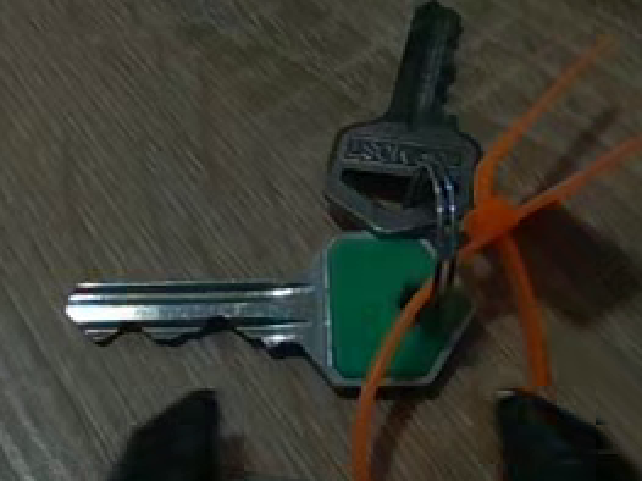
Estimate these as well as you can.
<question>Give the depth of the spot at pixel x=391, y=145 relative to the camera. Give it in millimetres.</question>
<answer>That's 141 millimetres.</answer>
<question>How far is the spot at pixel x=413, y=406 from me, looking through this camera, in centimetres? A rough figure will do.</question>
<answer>It's about 12 centimetres away.</answer>
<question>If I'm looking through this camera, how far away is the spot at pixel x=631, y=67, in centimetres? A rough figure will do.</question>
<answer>It's 15 centimetres away.</answer>
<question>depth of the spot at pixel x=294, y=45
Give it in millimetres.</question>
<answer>The spot at pixel x=294, y=45 sits about 155 millimetres away.</answer>
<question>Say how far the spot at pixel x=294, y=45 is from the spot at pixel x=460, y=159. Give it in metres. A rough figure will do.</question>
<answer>About 0.03 metres.</answer>
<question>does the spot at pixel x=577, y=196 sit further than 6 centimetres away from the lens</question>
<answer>Yes.</answer>
